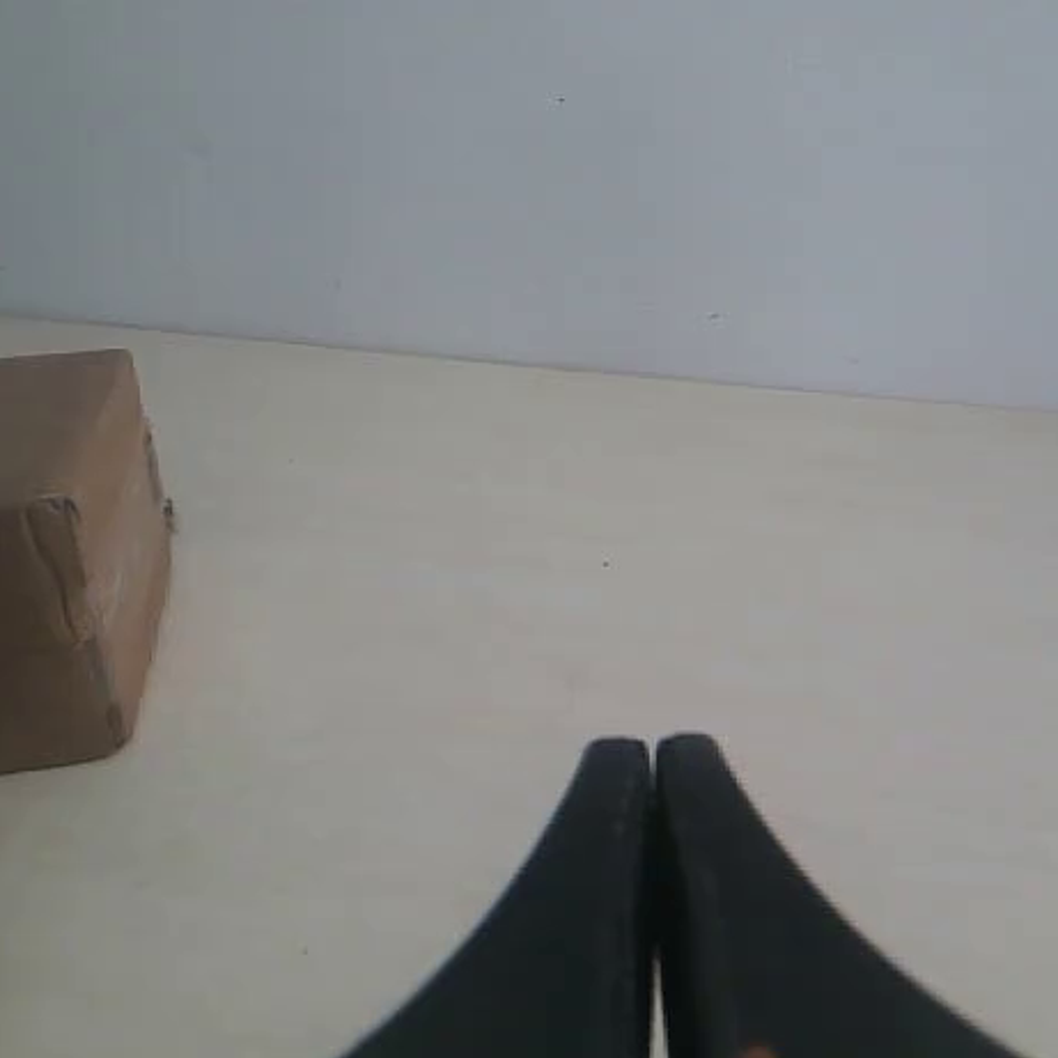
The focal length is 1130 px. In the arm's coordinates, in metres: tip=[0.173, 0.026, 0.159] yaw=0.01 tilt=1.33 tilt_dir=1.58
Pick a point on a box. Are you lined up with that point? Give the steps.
Box: pixel (19, 563)
Where the gripper would land if lowered vertically: below the image
Offset right in the image ≈ -0.191 m
Offset up in the image ≈ 0.209 m
Image right, in the arm's axes = (cos(yaw), sin(yaw)) = (cos(0.01), sin(0.01)) = (1.000, 0.010)
Image up, in the arm's axes = (-sin(yaw), cos(yaw)) = (-0.010, 1.000)
Move = offset right · image right + offset up · image up = -0.191 · (1.000, 0.010) + 0.209 · (-0.010, 1.000) = (-0.193, 0.207) m
Goal = tip + move = (0.173, 0.026) + (-0.193, 0.207) = (-0.020, 0.233) m
Distance to move = √((-0.193)² + 0.207²) = 0.283 m
Lined up (within 0.02 m)? 0.283 ≥ 0.02, so no
